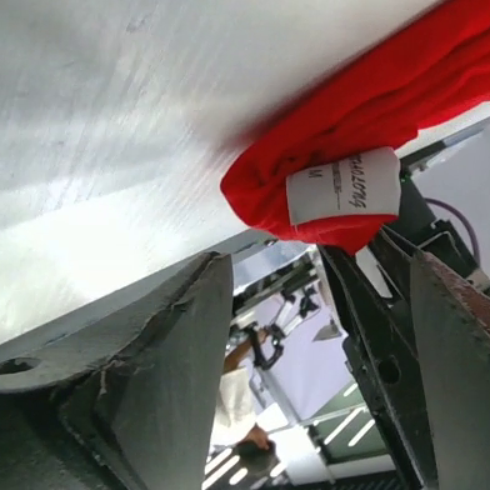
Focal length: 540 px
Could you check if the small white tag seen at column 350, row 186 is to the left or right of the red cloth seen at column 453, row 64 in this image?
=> Left.
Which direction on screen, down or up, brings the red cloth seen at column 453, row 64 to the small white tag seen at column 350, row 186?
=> Down.
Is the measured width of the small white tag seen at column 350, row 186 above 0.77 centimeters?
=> Yes.
